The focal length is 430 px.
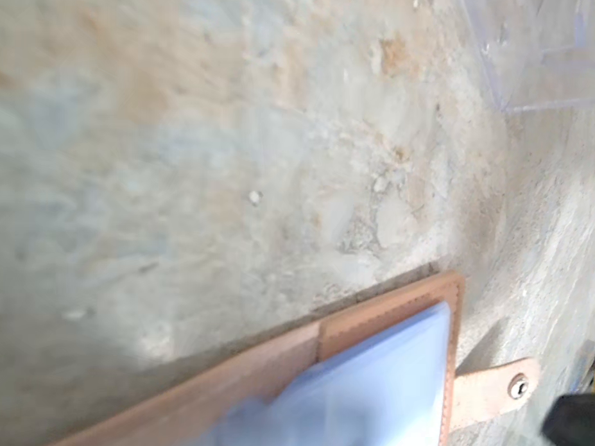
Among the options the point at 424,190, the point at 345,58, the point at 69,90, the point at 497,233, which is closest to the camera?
the point at 69,90

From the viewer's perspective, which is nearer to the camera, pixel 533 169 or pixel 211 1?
pixel 211 1

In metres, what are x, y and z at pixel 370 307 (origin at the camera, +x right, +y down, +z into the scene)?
(0.017, 0.018, 0.095)

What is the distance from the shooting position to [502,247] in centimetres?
15.3

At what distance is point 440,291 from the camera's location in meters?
0.113

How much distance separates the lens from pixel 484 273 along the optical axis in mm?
143

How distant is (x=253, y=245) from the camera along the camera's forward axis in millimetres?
73

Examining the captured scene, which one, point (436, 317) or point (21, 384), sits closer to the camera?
point (21, 384)

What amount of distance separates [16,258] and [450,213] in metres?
0.098

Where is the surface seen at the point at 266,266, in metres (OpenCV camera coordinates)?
(-0.005, 0.007, 0.075)

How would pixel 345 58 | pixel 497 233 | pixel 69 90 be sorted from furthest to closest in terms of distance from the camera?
pixel 497 233 → pixel 345 58 → pixel 69 90

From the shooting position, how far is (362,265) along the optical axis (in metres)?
0.094

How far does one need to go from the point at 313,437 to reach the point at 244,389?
2.0cm

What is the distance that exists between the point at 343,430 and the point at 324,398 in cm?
1.2

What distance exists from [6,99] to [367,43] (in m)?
0.056

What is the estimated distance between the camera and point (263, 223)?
0.073 metres

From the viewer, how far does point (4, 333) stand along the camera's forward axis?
5.2 centimetres

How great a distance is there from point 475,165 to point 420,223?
32 mm

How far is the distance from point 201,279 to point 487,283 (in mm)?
117

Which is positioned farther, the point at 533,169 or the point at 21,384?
the point at 533,169

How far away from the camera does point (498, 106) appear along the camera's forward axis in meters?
0.126

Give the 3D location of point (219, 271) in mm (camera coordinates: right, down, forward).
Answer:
(-11, 7, 69)

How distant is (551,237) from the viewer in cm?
20.1
